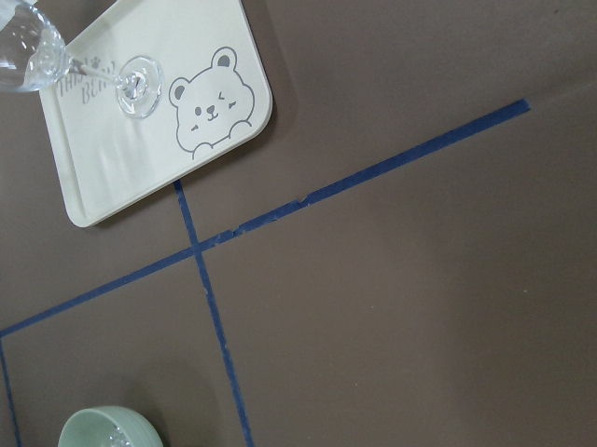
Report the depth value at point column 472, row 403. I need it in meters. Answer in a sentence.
The depth is 0.323 m.
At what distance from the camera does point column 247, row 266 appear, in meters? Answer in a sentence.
Point column 247, row 266 sits about 0.419 m away.
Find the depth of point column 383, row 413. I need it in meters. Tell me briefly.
About 0.355 m.
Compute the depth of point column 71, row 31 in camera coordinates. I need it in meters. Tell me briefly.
0.544 m, roughly.
